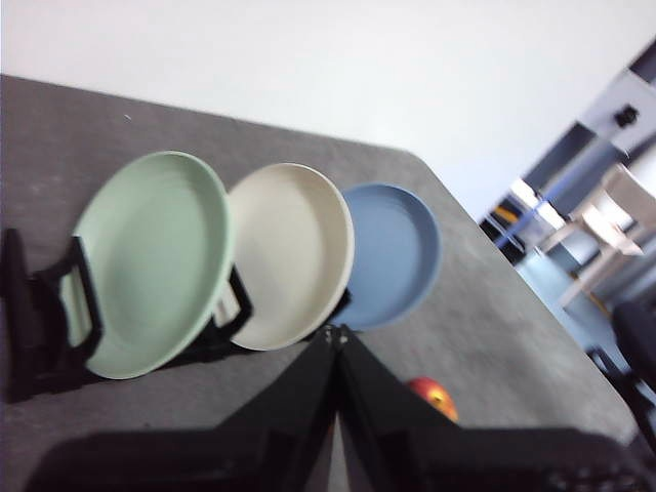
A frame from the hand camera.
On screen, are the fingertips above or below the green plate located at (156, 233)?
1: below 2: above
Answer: 1: below
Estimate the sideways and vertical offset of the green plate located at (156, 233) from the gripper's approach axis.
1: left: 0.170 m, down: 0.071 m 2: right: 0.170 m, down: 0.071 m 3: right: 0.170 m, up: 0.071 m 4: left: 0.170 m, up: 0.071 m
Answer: 1: left: 0.170 m, down: 0.071 m
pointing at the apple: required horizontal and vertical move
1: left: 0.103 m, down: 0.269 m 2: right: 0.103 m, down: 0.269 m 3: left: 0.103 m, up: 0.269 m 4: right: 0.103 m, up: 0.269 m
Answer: 2: right: 0.103 m, down: 0.269 m
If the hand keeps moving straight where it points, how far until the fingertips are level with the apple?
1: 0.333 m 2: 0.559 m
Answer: 1: 0.333 m
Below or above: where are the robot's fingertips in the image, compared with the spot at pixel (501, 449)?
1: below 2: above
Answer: 2: above
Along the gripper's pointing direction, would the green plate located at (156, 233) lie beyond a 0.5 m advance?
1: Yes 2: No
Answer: 2: No
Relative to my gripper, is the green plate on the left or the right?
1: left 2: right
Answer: 1: left
